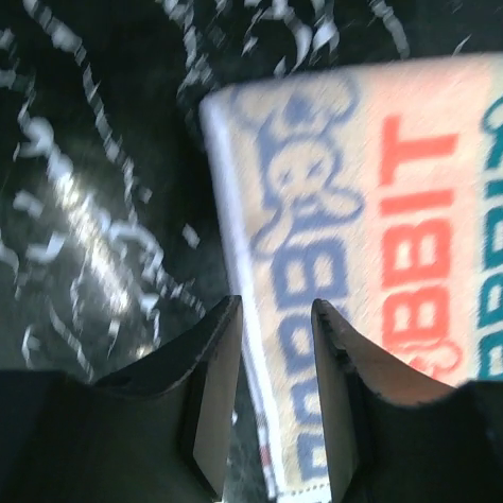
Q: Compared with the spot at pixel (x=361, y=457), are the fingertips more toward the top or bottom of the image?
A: Top.
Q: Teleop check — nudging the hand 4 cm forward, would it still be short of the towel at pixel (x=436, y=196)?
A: Yes.
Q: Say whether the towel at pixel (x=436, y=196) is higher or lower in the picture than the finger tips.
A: Higher.
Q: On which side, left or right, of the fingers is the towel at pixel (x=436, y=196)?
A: Right.
